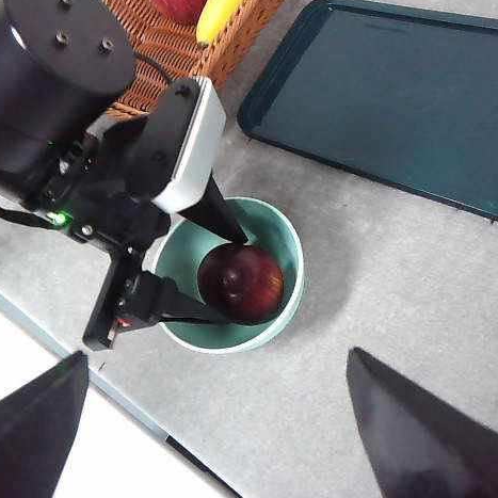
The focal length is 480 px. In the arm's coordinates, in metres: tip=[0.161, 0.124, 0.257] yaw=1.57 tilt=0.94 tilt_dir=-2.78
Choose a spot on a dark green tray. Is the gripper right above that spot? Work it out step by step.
Dark green tray: at (401, 101)
Where the gripper would land: (373, 450)
Gap right in the image ≈ 0.061 m
Gap up in the image ≈ 0.264 m
Image right, in the arm's axes = (cos(yaw), sin(yaw)) = (cos(1.57), sin(1.57)) = (0.001, 1.000)
Image up, in the arm's axes = (-sin(yaw), cos(yaw)) = (-1.000, 0.001)
Move = gap right · image right + gap up · image up = 0.061 · (0.001, 1.000) + 0.264 · (-1.000, 0.001) = (-0.264, 0.061) m
New position = tip + move = (0.161, 0.124) + (-0.264, 0.061) = (-0.103, 0.185) m
Distance to move = √((-0.264)² + 0.061²) = 0.271 m
Lined up (within 0.02 m)? 0.271 ≥ 0.02, so no
